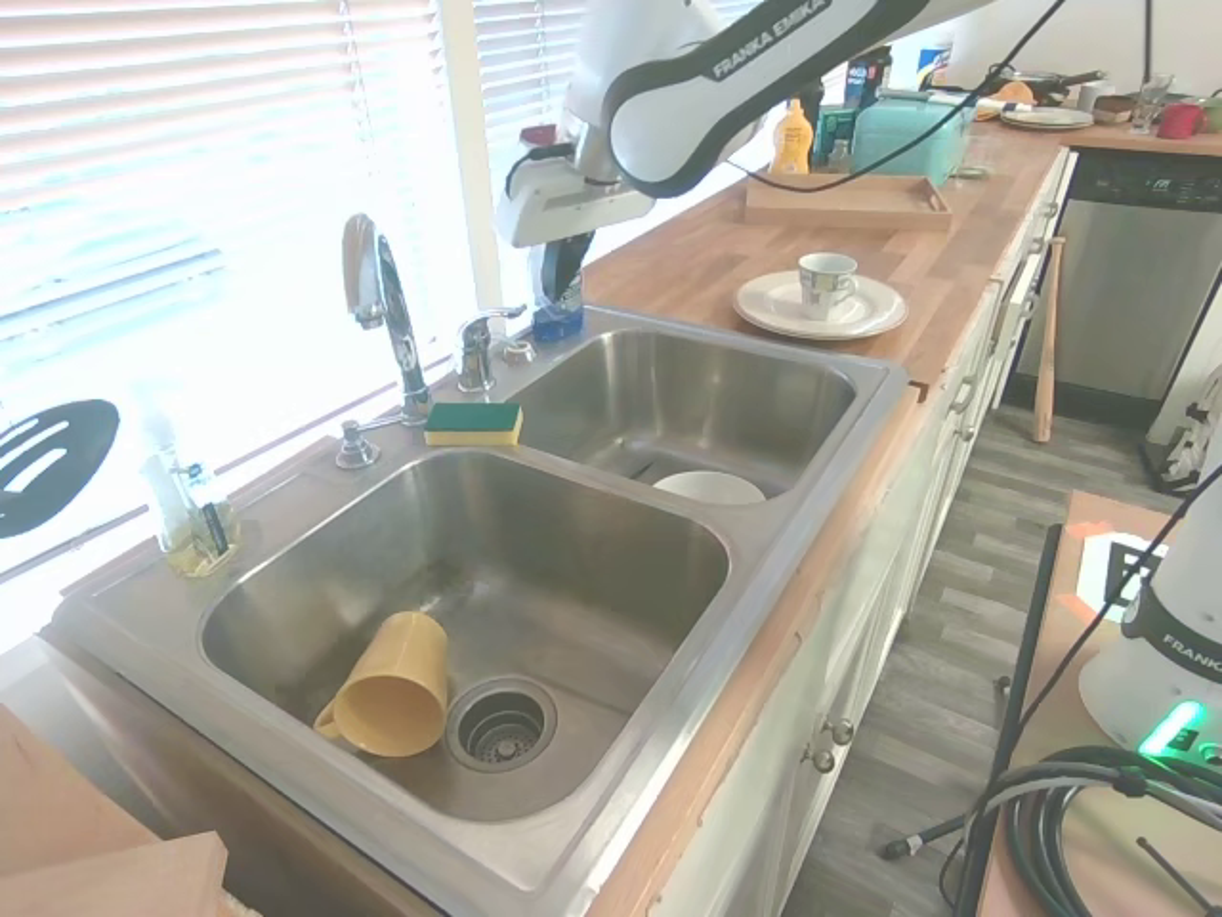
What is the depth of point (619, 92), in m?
0.562
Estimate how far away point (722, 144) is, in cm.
55.4
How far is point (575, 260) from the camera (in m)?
0.812
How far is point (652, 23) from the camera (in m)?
0.606
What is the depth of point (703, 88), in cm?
53.3
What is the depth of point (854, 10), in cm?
48.0
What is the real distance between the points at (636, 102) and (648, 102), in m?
0.009
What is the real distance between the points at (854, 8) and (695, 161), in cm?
13.9
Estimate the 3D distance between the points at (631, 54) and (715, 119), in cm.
13.2
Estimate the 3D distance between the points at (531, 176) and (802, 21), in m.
0.274
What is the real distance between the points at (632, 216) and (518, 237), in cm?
15.8
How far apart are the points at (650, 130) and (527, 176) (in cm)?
16.4
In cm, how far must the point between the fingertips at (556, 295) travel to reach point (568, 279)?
3.2
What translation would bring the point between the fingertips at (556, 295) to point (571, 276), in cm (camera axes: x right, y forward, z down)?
1.9, -2.6, -1.5
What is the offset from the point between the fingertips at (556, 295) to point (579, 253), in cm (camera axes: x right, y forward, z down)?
2.8, -4.7, -3.5
